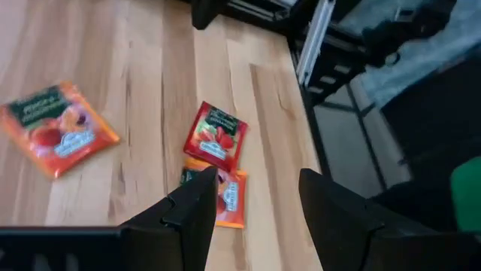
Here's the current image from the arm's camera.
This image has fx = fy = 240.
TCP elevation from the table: 0.162 metres
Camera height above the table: 0.252 metres
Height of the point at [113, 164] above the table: 0.000 metres
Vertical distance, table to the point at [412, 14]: 0.130 metres
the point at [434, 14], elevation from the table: 0.154 metres
